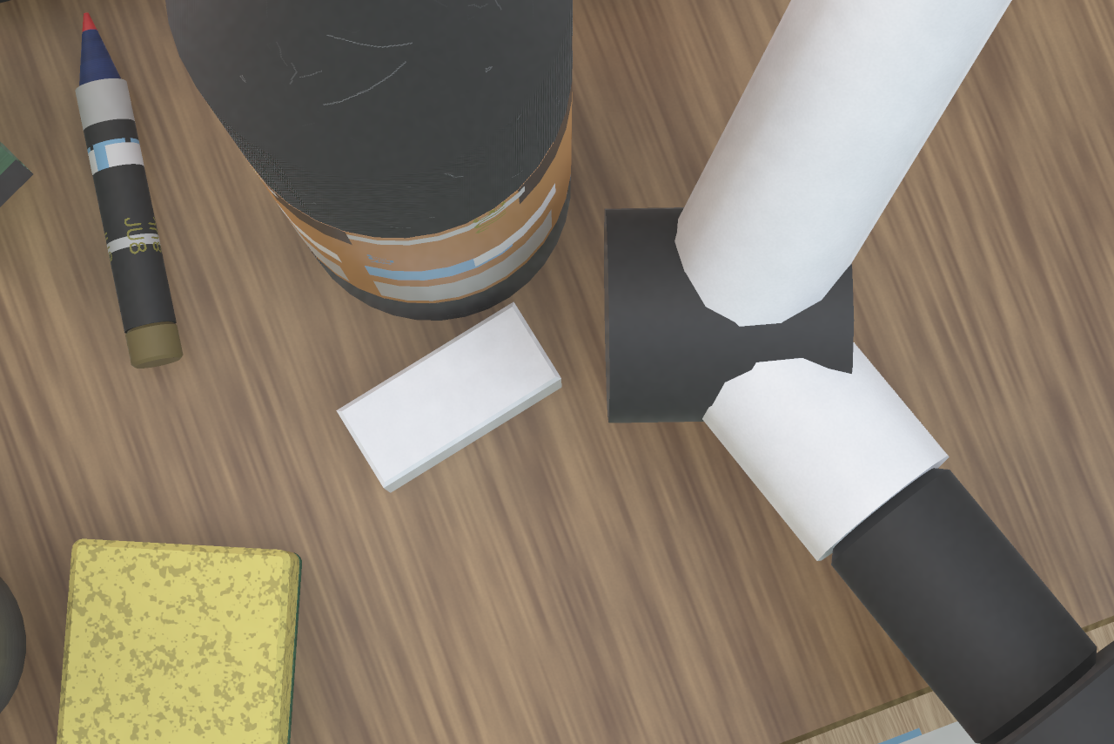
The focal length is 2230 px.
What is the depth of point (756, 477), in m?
0.608
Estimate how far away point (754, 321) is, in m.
0.591
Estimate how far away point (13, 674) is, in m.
0.665
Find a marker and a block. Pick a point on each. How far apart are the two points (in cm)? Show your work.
Marker: at (125, 206), depth ≈ 69.2 cm
Block: at (450, 397), depth ≈ 67.2 cm
Offset in the image plane ≈ 11.8 cm
Depth offset = 69.2 - 67.2 = 2.0 cm
Distance = √(offset in the image plane² + depth offset²) = √(11.8² + 2.0²) = 12.0 cm
